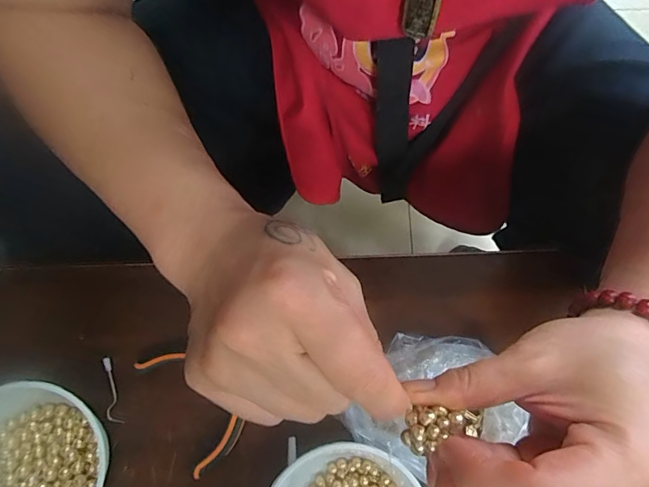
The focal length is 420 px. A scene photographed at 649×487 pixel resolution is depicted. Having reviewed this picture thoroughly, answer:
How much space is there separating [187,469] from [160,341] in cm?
10.2

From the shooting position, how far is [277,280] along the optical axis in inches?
5.75

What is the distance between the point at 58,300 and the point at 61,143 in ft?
0.540

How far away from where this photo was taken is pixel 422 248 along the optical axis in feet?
2.747

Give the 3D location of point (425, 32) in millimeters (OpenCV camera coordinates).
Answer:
(59, -121, 256)

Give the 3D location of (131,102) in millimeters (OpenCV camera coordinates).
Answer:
(-101, -73, 236)

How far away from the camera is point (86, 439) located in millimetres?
313

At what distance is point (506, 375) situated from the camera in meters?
0.178

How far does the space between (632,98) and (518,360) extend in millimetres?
273

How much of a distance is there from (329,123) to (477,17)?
0.201 m

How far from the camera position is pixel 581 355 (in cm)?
17.0

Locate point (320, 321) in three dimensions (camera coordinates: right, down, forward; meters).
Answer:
(-0.001, 0.028, 0.147)

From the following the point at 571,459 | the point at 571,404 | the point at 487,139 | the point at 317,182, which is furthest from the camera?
the point at 317,182

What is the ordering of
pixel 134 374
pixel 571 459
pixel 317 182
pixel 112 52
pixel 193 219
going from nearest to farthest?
pixel 571 459
pixel 193 219
pixel 112 52
pixel 134 374
pixel 317 182

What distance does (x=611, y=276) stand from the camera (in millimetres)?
226

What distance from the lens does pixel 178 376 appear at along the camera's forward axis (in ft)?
1.074

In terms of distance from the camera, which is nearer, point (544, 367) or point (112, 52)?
point (544, 367)

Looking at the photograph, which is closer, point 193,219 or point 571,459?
point 571,459

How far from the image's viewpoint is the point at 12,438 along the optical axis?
0.314 meters

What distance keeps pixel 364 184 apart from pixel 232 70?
0.654 feet

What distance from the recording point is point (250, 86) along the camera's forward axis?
40.7cm

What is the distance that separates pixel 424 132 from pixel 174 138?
28.9 centimetres

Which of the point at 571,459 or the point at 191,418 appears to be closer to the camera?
the point at 571,459
